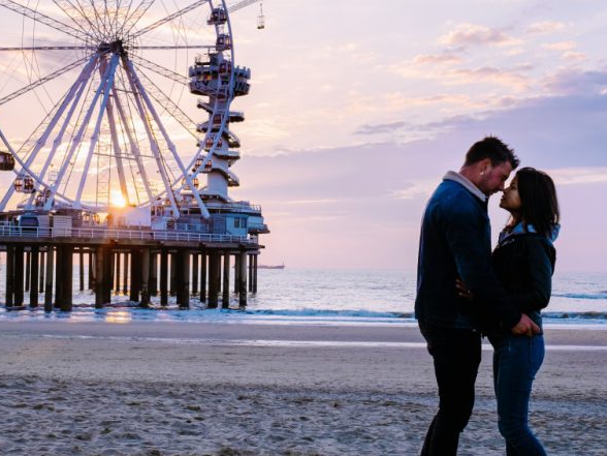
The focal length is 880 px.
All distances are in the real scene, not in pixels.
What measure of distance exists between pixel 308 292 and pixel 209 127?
110ft

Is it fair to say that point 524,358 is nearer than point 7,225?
Yes

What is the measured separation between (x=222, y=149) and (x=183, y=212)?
7198mm

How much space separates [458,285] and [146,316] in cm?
3095

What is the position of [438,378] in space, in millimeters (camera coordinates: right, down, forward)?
(642, 714, 4209)

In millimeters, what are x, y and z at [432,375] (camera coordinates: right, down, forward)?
(1921, 2192, 13194)

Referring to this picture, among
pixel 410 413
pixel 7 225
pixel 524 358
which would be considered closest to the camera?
pixel 524 358

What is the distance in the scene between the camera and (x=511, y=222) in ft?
13.8

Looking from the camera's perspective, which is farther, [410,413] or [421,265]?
[410,413]

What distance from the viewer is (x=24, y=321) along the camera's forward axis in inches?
1164

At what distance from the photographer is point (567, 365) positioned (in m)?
15.5

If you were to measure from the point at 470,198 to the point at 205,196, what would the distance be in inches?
1881

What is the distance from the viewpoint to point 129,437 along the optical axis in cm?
661

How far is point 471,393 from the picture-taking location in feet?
14.0

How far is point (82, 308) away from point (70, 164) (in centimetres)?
664

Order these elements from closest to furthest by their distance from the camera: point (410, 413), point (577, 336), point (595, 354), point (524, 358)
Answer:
point (524, 358), point (410, 413), point (595, 354), point (577, 336)

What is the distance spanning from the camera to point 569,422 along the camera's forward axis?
8.29 metres

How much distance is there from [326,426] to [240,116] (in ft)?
165

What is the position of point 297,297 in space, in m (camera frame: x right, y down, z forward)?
(-0.40, 5.04, 65.00)

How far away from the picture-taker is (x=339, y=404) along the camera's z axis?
9.07 m

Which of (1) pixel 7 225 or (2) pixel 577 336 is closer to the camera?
(2) pixel 577 336

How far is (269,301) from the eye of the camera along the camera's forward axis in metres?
56.7

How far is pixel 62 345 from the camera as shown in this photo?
1823 cm
